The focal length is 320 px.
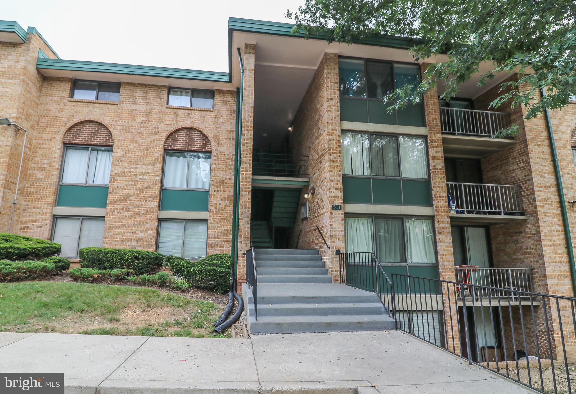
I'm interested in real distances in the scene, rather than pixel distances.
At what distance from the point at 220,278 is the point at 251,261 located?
1752 mm

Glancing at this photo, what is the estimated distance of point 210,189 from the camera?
1189 cm

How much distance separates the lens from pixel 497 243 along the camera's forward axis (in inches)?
468

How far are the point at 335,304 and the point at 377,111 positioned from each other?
6.88 m

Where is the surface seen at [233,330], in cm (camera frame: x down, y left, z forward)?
(255, 104, 616)

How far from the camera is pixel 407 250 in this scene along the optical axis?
9.82 meters

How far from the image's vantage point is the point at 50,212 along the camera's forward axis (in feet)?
35.9

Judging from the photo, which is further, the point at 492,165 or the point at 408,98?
the point at 492,165

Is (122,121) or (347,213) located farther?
(122,121)

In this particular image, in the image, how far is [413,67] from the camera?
442 inches

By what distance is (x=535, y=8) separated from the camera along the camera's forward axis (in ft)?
21.3

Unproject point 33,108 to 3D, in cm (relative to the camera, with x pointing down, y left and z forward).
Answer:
(-311, 891, 1127)

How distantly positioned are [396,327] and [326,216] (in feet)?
13.9

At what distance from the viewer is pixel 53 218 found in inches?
434

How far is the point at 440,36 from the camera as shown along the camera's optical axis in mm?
8266

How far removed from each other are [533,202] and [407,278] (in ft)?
16.9

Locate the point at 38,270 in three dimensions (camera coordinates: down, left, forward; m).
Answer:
(1.81, 6.15, 7.95)

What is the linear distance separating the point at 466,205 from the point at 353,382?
10.5 meters

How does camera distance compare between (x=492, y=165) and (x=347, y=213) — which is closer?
(x=347, y=213)

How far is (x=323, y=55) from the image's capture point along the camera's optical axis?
1065 cm

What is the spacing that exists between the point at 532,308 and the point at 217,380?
3.55 metres
